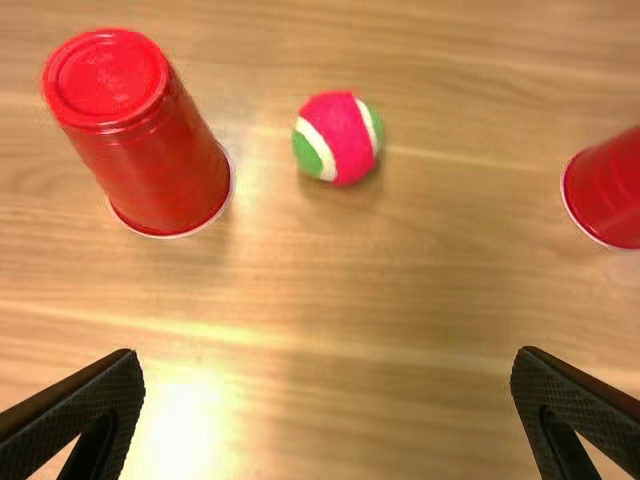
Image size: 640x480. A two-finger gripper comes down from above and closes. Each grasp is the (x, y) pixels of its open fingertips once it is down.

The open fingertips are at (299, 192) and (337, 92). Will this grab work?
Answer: Yes

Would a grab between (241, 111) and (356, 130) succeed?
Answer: No

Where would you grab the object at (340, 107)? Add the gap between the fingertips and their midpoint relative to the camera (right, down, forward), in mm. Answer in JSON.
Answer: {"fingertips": [[279, 133], [392, 156]], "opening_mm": 84, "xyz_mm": [9, -68, 285]}

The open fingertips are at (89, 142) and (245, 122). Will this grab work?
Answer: No

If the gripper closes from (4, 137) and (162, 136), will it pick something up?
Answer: No

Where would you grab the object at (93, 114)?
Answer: [[58, 161], [206, 90]]

